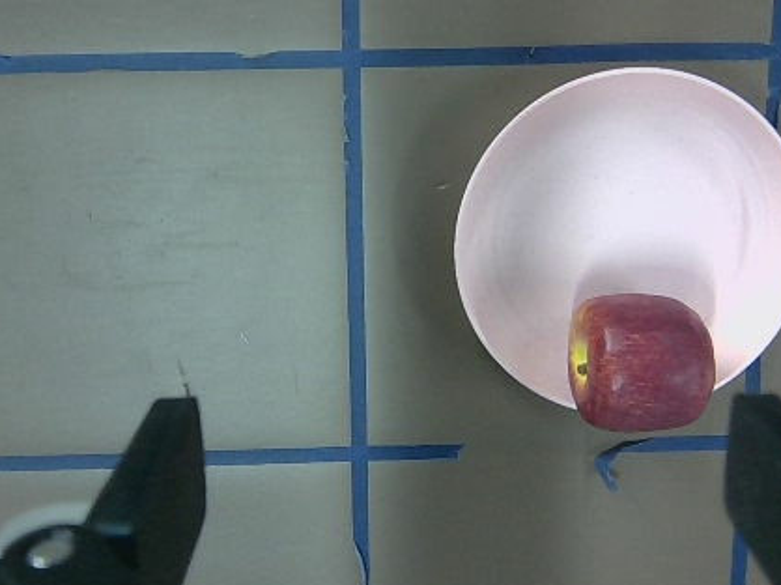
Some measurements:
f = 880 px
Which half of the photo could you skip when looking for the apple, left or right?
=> left
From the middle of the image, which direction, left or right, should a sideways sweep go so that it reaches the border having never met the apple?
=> left
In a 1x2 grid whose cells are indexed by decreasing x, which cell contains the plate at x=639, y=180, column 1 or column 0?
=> column 0
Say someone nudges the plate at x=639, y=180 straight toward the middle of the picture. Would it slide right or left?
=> left
